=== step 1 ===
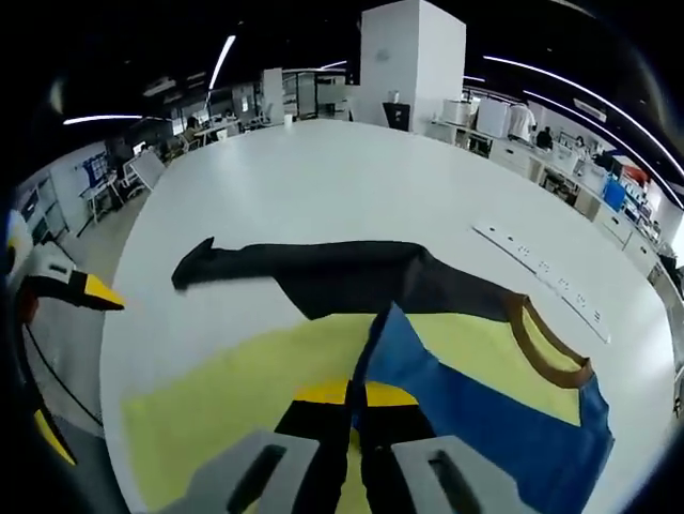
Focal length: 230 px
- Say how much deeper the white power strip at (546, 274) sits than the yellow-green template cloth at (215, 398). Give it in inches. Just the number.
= 4.1
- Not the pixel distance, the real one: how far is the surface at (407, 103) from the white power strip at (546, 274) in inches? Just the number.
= 100.9
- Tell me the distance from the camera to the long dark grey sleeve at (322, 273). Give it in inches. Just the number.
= 9.1
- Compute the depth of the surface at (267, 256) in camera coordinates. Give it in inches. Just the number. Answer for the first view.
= 9.7
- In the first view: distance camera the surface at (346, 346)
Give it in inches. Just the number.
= 6.7
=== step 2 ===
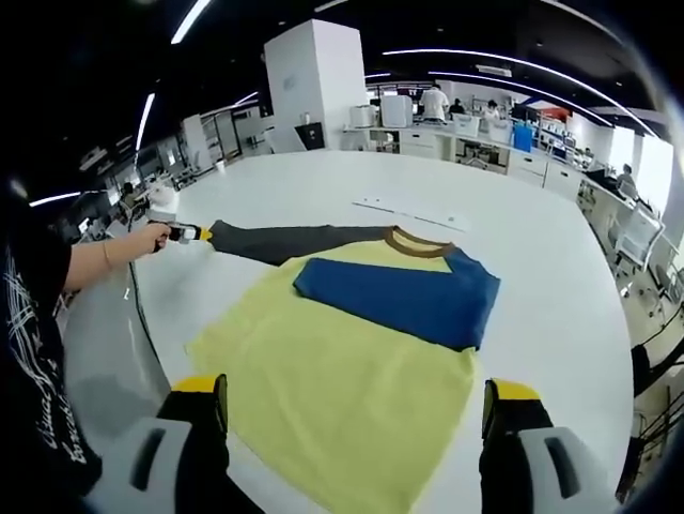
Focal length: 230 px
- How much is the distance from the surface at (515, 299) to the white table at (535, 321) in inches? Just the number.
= 2.0
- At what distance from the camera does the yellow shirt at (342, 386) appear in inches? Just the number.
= 9.0
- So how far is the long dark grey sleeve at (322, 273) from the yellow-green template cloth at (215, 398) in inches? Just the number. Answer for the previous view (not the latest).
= 6.2
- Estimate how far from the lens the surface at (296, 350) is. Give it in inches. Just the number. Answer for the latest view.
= 10.5
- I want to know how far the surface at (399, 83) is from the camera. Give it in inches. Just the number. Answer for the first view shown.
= 72.6
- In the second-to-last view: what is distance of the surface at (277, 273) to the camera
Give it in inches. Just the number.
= 9.2
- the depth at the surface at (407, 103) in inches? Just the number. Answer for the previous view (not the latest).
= 75.6
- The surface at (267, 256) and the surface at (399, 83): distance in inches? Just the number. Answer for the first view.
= 108.4
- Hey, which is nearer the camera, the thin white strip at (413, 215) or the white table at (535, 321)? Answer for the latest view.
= white table
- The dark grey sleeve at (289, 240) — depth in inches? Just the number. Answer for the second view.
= 17.9
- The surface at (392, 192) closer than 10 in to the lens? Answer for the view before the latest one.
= Nope.
